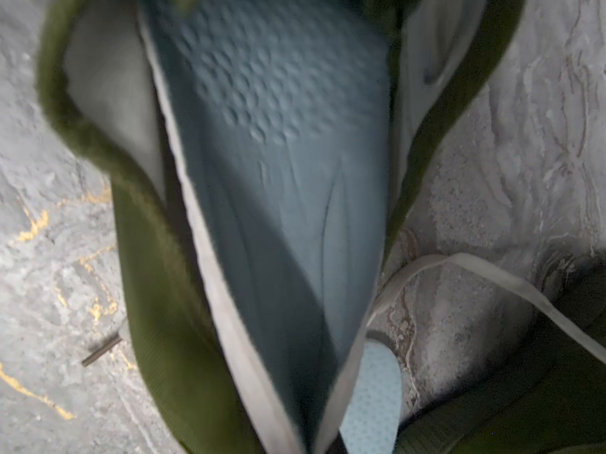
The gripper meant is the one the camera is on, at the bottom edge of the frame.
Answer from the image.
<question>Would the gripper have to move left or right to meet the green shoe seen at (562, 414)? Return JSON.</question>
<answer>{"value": "right"}</answer>
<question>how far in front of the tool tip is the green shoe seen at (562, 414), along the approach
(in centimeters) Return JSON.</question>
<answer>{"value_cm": 6.5}</answer>
